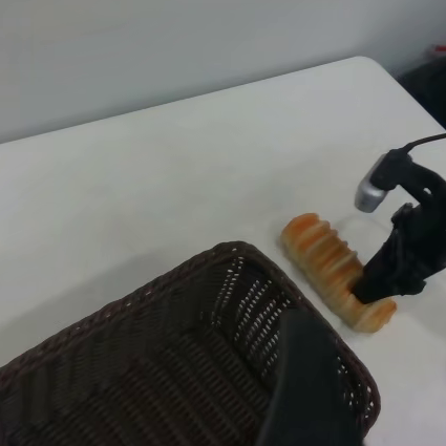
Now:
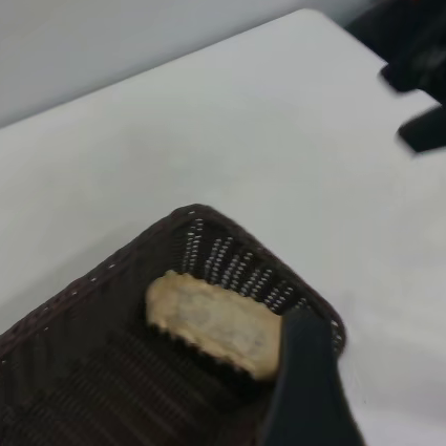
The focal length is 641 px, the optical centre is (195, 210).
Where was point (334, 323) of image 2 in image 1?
[368, 389]
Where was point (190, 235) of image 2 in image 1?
[229, 272]
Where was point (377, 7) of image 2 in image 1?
[431, 65]
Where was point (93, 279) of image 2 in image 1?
[129, 304]
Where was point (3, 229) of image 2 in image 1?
[38, 235]
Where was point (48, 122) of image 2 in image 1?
[96, 133]
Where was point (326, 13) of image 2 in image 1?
[382, 63]
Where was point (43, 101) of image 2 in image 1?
[94, 111]
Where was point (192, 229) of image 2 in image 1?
[232, 266]
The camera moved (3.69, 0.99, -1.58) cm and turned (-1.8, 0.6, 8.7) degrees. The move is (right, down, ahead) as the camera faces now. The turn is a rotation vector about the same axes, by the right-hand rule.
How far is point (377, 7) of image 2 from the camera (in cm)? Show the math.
In image 1: (431, 65)
Lens distortion: small
Without the rotation = (431, 65) rotated by (1.8, -0.6, -8.7) degrees = (399, 10)
Disparity in x = 399 - 377 = 22 px
Pixels from centre = 399 - 195 = 204 px
Depth = (focal length * move right - pixels from centre * move ahead) / disparity = (641 * 3.69 - 204 * (-1.58)) / 22 = (2365.29 - (-322.32)) / 22 = 2687.61 / 22 = 122.2 cm
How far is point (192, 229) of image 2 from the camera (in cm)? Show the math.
In image 1: (232, 266)
Lens distortion: small
Without the rotation = (232, 266) rotated by (1.8, -0.6, -8.7) degrees = (232, 240)
Disparity in x = 232 - 192 = 40 px
Pixels from centre = 232 - 195 = 37 px
Depth = (focal length * move right - pixels from centre * move ahead) / disparity = (641 * 3.69 - 37 * (-1.58)) / 40 = (2365.29 - (-58.46)) / 40 = 2423.75 / 40 = 60.6 cm
